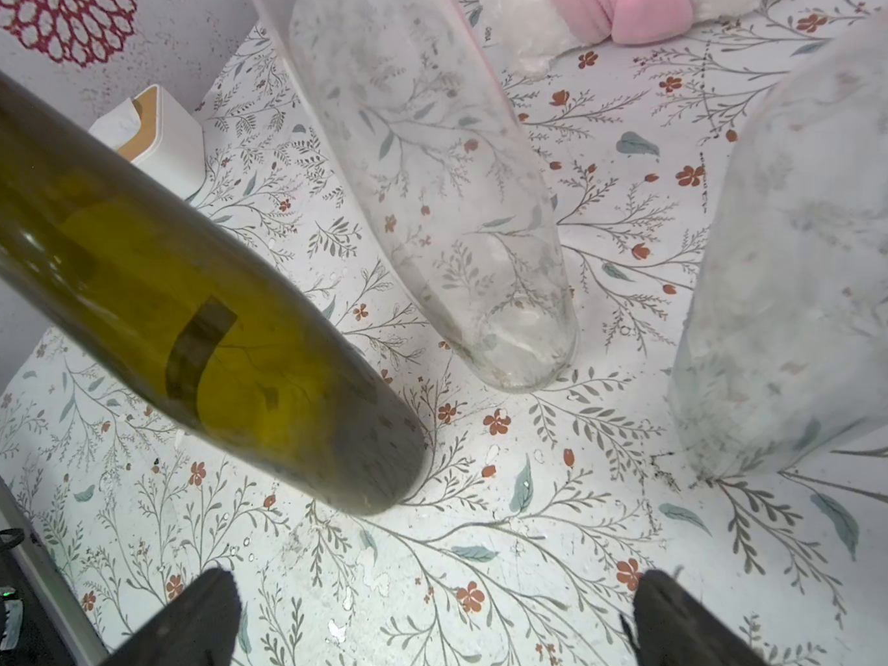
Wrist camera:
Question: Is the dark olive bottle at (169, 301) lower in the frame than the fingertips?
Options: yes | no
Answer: no

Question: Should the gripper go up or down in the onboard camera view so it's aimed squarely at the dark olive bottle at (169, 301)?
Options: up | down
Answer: up

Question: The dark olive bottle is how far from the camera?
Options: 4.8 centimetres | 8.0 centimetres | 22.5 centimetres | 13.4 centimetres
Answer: 13.4 centimetres

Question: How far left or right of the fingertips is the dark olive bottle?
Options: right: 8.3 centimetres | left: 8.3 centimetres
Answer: left: 8.3 centimetres

